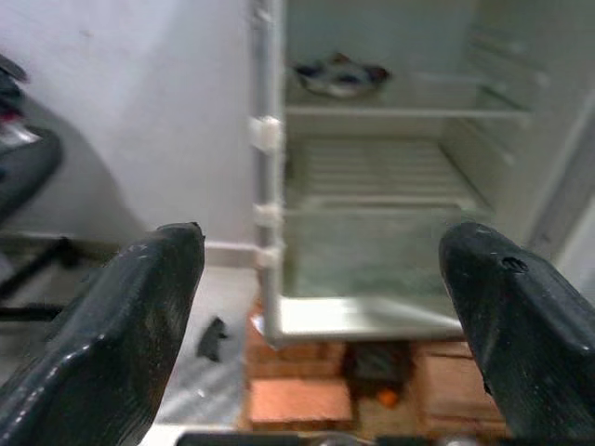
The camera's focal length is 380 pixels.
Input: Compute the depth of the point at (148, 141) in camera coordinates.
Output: 94.4 cm
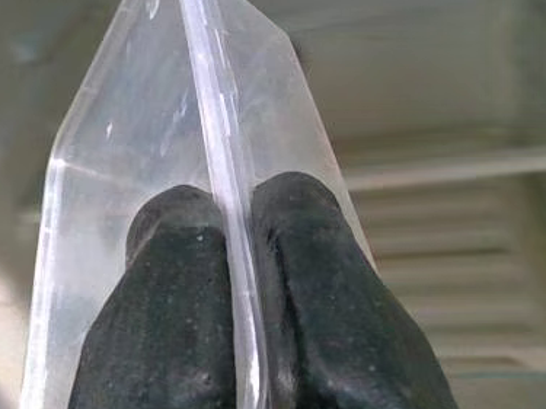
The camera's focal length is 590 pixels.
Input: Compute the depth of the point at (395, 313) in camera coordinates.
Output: 6.6 cm
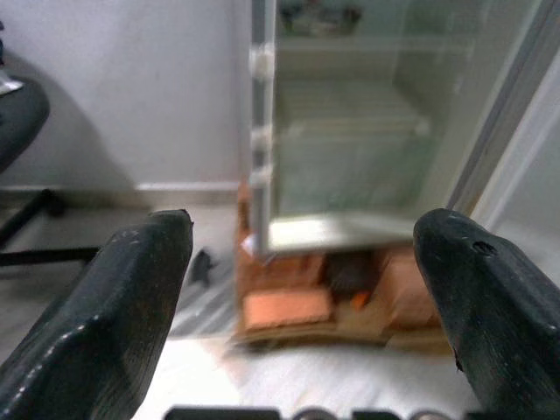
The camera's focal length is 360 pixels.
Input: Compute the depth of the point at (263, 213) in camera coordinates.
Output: 70.8 cm
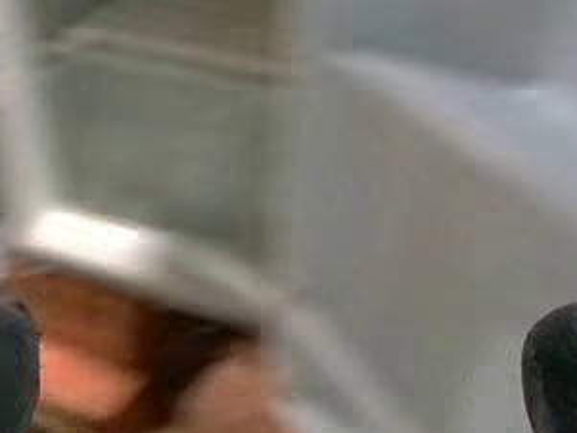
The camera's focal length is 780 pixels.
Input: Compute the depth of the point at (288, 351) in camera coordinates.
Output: 64.9 cm
